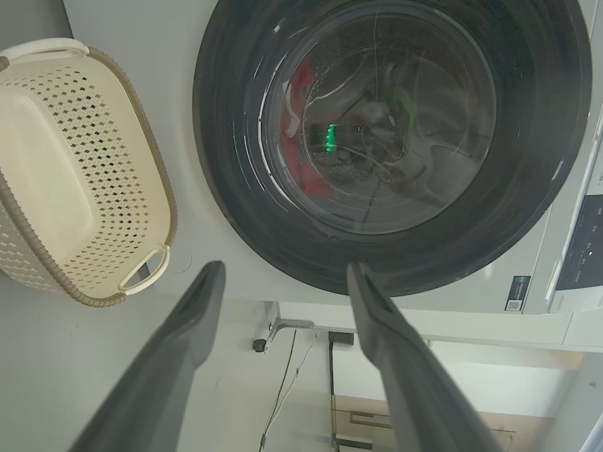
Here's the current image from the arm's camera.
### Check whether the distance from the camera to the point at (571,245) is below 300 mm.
Nope

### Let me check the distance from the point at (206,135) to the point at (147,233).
Approximately 167 mm

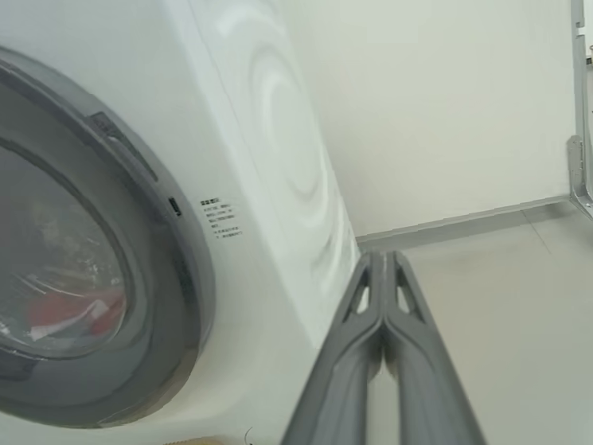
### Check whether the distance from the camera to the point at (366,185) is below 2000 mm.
Yep

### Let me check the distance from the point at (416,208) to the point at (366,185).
Approximately 152 mm

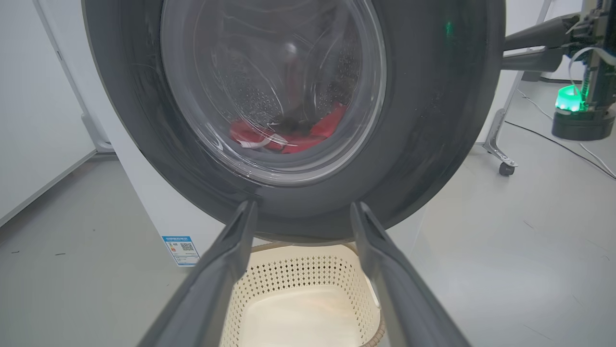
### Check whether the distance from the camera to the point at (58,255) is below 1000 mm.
Yep

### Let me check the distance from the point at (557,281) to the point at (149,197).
Approximately 965 mm

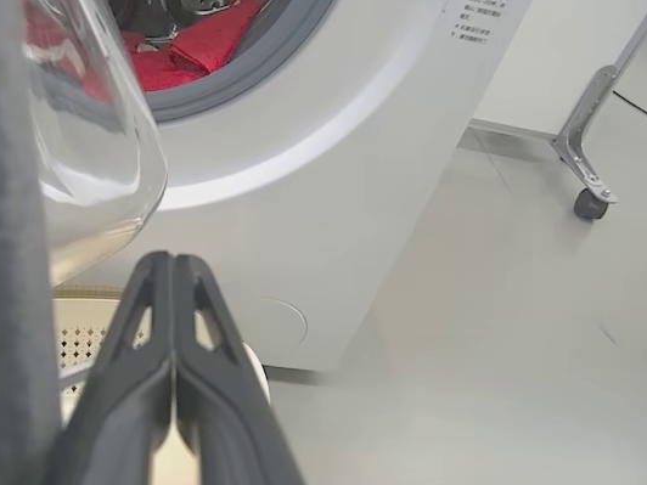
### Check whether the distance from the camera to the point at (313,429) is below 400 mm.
Nope

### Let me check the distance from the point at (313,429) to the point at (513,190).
Approximately 694 mm

